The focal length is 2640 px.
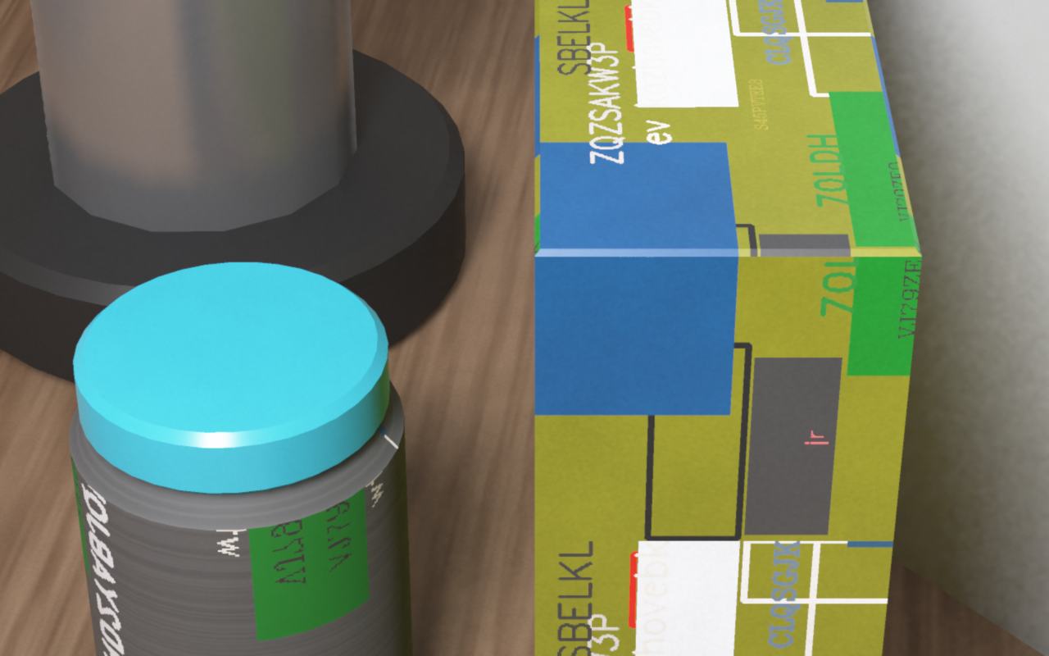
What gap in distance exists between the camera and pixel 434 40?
84.8 cm

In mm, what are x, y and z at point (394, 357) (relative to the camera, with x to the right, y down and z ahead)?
(-35, 8, 706)

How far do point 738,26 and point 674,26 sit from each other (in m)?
0.010

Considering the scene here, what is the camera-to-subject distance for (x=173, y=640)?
1.731ft

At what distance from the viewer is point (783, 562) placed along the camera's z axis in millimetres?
406

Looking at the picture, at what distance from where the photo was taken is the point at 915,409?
609mm

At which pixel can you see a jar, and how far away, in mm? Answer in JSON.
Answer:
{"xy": [241, 469], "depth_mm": 503}

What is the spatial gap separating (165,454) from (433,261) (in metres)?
0.213

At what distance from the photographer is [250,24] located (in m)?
0.662

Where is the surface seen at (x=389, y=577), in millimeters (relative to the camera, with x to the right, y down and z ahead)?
(-28, 51, 540)

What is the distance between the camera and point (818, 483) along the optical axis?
0.398 meters

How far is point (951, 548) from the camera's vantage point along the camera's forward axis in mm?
619

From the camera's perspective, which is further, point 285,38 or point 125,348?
point 285,38

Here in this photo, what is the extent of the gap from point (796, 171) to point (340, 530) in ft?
0.530

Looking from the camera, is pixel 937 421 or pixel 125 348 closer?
pixel 125 348

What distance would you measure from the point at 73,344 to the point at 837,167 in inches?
13.16

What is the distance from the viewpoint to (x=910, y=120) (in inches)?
22.56

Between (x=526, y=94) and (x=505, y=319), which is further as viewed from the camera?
(x=526, y=94)
